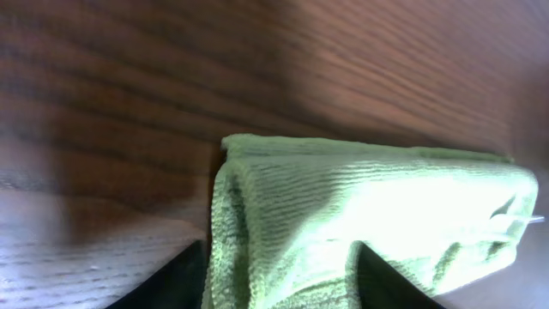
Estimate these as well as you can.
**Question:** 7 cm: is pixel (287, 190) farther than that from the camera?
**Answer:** Yes.

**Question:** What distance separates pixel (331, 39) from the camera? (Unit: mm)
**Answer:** 143 mm.

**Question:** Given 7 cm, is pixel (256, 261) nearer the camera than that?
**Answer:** No.

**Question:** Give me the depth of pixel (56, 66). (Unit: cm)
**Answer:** 8.6 cm.

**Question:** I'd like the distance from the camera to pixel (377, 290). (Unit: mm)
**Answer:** 67 mm.

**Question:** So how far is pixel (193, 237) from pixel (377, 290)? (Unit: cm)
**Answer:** 8.0 cm.

